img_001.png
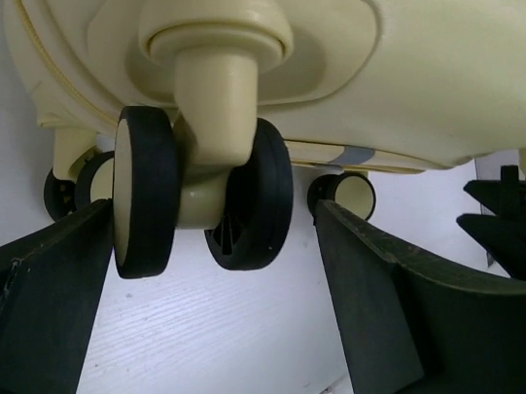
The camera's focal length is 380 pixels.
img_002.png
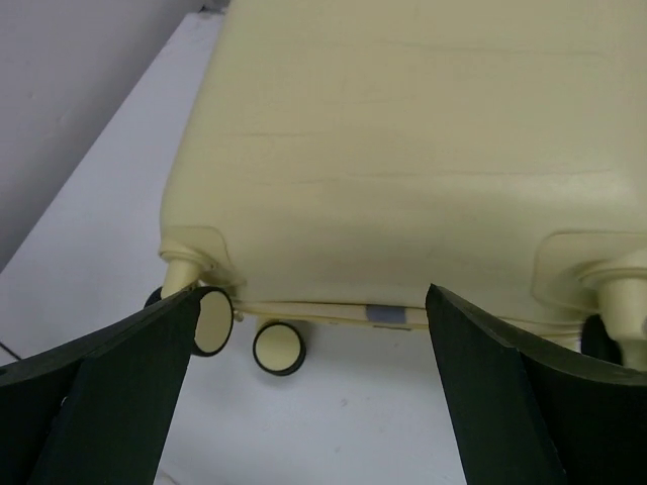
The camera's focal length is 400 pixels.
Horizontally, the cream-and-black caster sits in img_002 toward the left.
